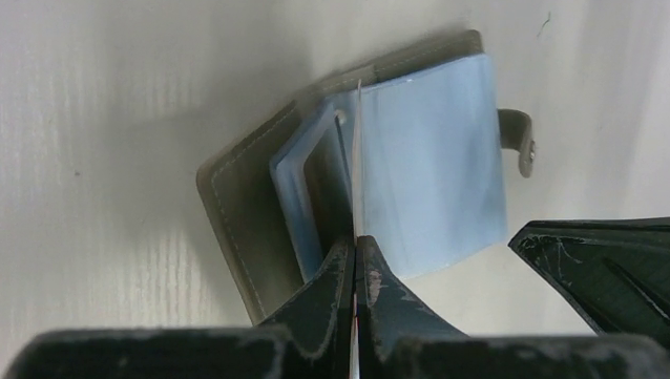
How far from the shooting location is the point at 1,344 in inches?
5.63

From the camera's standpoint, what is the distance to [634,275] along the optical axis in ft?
0.538

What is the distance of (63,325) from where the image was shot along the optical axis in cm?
15.1

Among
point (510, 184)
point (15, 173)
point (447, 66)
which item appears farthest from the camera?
point (510, 184)

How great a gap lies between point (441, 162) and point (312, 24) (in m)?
0.082

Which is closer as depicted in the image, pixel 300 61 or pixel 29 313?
pixel 29 313

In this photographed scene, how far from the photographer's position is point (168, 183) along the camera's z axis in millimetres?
158

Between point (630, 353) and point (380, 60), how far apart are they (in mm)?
176

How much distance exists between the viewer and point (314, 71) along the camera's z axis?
0.178 m

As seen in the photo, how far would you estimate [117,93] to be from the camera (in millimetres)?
143

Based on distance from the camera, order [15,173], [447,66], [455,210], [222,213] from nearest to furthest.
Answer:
[15,173] → [222,213] → [447,66] → [455,210]

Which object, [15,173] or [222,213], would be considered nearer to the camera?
[15,173]

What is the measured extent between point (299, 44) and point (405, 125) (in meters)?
0.055

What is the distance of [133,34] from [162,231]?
6.5 centimetres

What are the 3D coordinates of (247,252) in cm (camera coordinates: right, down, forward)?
(-3.4, 2.5, 18.0)

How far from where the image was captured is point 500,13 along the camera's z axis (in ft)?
0.744

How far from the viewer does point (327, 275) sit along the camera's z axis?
10.6cm

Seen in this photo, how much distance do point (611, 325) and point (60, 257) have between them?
7.91 inches

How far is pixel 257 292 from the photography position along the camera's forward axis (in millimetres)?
187

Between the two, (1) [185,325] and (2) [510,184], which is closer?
(1) [185,325]

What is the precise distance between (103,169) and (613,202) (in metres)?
0.359

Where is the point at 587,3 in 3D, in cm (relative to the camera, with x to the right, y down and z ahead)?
(15.4, -11.4, 26.6)

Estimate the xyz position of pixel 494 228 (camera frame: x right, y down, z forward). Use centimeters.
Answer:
(8.1, 2.0, 22.6)
